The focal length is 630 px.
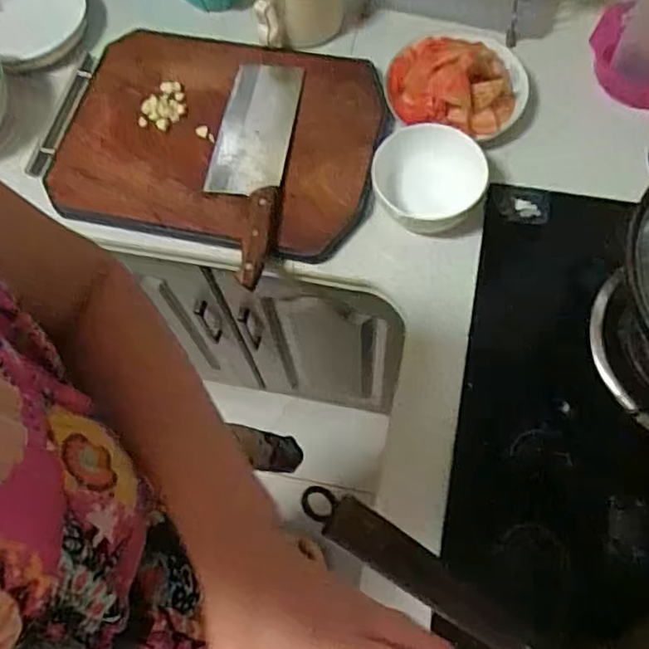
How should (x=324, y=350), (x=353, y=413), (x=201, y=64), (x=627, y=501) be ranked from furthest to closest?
(x=353, y=413)
(x=324, y=350)
(x=201, y=64)
(x=627, y=501)

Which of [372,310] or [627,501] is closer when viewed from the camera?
[627,501]

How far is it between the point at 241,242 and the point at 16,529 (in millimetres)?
522

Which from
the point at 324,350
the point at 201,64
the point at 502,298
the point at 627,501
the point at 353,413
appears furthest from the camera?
the point at 353,413

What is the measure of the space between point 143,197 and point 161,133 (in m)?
0.094

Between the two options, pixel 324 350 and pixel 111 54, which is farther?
pixel 324 350

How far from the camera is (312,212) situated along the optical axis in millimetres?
750

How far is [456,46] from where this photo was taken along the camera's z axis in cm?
77.7

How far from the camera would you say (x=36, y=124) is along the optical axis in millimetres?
812

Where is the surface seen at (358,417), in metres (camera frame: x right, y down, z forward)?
(0.078, 0.215, 1.465)

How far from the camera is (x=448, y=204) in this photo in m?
0.684

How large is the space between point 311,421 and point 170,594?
1.062 metres

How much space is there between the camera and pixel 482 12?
2.730 ft

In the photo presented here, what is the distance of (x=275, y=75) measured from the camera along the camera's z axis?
0.827 metres

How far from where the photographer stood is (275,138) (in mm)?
782

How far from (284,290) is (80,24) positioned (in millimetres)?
463

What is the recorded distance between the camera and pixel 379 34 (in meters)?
0.839

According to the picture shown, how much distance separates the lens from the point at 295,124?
0.800 meters

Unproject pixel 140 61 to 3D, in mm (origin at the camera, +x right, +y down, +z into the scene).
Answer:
(-251, -359, 863)

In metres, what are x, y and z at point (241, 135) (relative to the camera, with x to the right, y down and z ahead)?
(-0.103, -0.233, 0.778)

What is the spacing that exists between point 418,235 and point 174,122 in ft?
1.121

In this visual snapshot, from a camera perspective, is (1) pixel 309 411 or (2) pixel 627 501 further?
(1) pixel 309 411

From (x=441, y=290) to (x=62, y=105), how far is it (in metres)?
0.571
